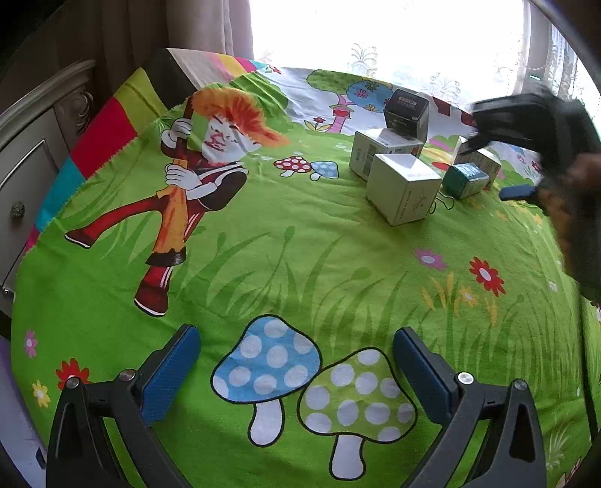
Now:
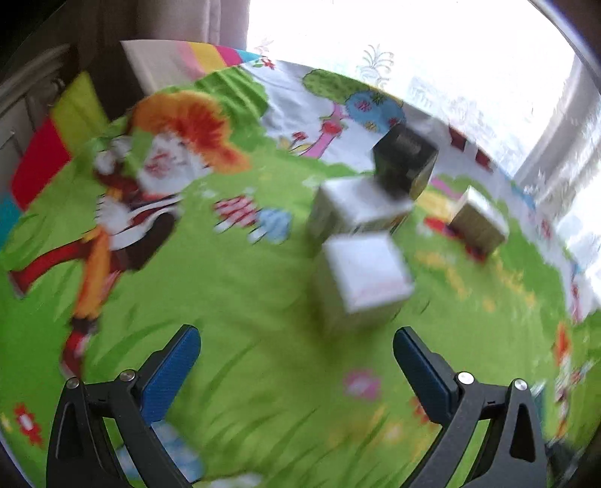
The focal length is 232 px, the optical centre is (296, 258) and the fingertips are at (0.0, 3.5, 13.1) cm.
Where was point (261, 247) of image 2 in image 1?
[322, 182]
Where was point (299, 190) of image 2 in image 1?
[335, 151]
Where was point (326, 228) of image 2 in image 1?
[368, 160]
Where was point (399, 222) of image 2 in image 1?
[417, 153]
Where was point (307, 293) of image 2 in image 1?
[367, 203]
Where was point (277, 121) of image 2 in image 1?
[297, 111]
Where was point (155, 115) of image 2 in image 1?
[208, 104]
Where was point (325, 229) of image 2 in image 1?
[367, 161]
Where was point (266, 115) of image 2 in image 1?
[288, 107]
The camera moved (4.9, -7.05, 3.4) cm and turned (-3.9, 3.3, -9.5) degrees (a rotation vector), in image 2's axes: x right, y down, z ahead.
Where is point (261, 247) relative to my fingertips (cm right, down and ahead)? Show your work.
Same point in image 1: (322, 182)
Lens distortion: small
Without the rotation = (322, 182) rotated by (3.9, -3.3, 9.5) degrees = (323, 169)
Disparity in y = 169 − 247 = -78 px
Pixels from centre = 169 − 258 = -89 px
Depth = (focal length × move down − pixels from centre × move ahead) ÷ disparity = (232 × (-7.05) − (-89) × 3.4) ÷ (-78) = (-1635.6 − (-302.6)) ÷ (-78) = -1333 ÷ (-78) = 17.1 cm
Right of the camera = (x − centre x) × depth ÷ focal length = (261 − 296) × 17.1 ÷ 232 = -2.6 cm
Down from the camera = (y − centre y) × depth ÷ focal length = (247 − 258) × 17.1 ÷ 232 = -0.8 cm
Offset = (right, down, depth) − fingertips = (-2.6, -0.8, 17.1) − (0.0, 3.5, 13.1) = (-2.6, -4.3, 4.0) cm
Is that point where the fingertips would close? no
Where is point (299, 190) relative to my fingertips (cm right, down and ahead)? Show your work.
Same point in image 1: (335, 151)
Lens distortion: too large to triangulate
Depth by eye ≈ 20.4 cm
Right of the camera = (x − centre x) × depth ÷ focal length = (299 − 296) × 20.4 ÷ 232 = 0.3 cm
Down from the camera = (y − centre y) × depth ÷ focal length = (190 − 258) × 20.4 ÷ 232 = -6.0 cm
Offset = (right, down, depth) − fingertips = (0.3, -6.0, 20.4) − (0.0, 3.5, 13.1) = (0.3, -9.5, 7.3) cm
Is that point where the fingertips would close? no
